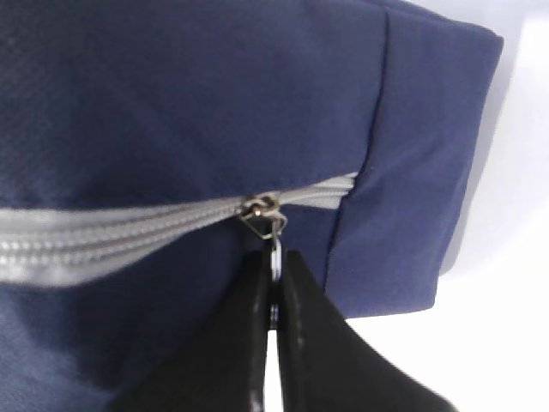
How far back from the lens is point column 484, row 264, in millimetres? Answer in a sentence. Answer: The camera is separated from point column 484, row 264 by 213 millimetres.
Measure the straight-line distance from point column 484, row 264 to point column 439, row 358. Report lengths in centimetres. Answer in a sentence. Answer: The vector from point column 484, row 264 to point column 439, row 358 has a length of 5.9 centimetres.
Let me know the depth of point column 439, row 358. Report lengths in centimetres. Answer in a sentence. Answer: Measured from the camera, point column 439, row 358 is 23.2 centimetres away.
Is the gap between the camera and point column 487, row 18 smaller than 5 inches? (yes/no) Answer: no
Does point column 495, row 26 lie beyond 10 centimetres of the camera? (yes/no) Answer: yes
